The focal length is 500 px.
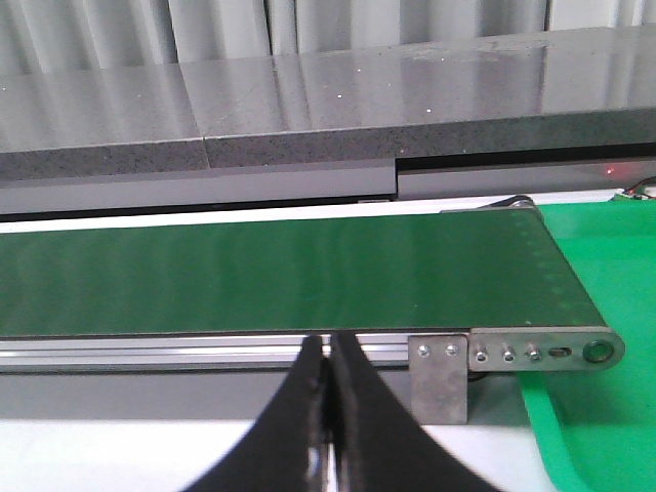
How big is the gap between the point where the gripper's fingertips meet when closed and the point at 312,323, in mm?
192

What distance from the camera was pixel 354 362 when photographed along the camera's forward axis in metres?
0.097

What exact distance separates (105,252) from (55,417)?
0.130 m

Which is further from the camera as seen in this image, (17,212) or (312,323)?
(17,212)

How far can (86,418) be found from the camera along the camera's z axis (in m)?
0.355

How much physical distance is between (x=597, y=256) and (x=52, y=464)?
0.457 m

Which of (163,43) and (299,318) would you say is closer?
(299,318)

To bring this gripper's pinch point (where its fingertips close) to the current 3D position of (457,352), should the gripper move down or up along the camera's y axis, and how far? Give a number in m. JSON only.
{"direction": "down", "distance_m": 0.035}

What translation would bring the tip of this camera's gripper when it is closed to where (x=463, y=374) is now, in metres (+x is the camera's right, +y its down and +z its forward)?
(0.077, 0.050, 0.179)

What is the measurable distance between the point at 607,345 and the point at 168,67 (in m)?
1.132

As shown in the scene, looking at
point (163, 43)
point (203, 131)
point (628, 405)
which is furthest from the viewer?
point (163, 43)

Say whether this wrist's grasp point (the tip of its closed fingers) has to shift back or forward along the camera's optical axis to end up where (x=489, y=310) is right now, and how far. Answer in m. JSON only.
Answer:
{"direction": "forward", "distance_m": 0.182}

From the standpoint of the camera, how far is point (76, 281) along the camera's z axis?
383 mm

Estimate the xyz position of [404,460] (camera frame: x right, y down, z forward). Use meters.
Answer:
(0.010, 0.030, 0.067)

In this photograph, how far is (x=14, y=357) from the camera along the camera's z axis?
0.331 meters

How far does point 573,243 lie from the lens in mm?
482

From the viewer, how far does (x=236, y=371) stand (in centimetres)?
35.1

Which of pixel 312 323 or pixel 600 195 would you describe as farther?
pixel 600 195

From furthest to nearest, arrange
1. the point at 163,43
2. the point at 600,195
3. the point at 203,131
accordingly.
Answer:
the point at 163,43 → the point at 203,131 → the point at 600,195

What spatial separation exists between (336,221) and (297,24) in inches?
34.20

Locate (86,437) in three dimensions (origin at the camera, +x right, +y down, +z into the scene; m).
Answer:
(-0.165, 0.136, 0.340)

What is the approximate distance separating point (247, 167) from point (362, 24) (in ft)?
2.251

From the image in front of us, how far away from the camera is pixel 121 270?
0.391 metres

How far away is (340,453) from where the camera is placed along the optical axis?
3.56 inches

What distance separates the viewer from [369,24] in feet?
3.770

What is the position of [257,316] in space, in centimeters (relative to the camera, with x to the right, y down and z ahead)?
(-4.7, 5.2, 32.1)

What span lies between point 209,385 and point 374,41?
3.248ft
